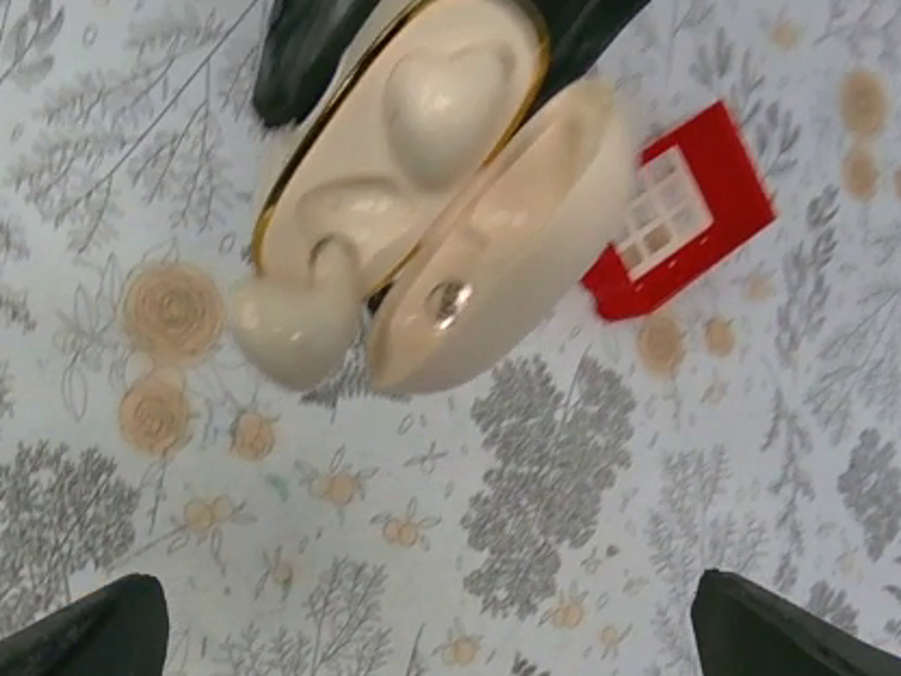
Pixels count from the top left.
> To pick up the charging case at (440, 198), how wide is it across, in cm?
5.8 cm
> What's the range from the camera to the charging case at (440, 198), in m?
0.130 m
